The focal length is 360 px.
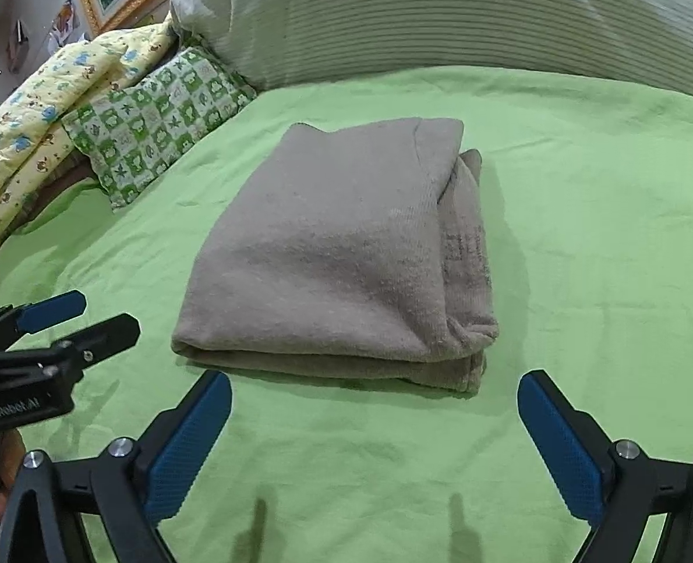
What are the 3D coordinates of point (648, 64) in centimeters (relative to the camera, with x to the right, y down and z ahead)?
(39.0, -28.7, 27.8)

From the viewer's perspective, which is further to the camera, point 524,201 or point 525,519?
point 524,201

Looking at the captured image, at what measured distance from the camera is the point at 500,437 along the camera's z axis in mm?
172

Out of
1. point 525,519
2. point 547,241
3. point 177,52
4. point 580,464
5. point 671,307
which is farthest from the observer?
point 177,52

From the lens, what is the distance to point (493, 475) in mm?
159

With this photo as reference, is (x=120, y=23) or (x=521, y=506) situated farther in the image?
(x=120, y=23)

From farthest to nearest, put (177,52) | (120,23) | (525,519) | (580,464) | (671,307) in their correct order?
1. (120,23)
2. (177,52)
3. (671,307)
4. (525,519)
5. (580,464)

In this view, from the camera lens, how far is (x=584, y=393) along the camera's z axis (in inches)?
6.69

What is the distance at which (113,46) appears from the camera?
0.447m

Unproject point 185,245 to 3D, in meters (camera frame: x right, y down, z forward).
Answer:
(-0.182, -0.039, 0.377)

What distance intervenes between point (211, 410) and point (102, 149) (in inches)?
23.63

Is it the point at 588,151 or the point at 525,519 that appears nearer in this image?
the point at 525,519

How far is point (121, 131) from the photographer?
490 millimetres

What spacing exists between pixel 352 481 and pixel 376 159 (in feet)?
0.757

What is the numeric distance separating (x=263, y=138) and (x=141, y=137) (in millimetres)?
246

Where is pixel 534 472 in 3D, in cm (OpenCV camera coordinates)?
(9.7, 10.3, 15.3)

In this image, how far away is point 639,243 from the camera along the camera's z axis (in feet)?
0.707

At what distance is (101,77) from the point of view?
0.459 metres

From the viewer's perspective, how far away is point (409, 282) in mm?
191

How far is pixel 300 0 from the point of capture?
1.360ft

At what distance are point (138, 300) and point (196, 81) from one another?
1.413 feet

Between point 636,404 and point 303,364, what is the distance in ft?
0.684

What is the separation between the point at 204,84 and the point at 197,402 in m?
0.632
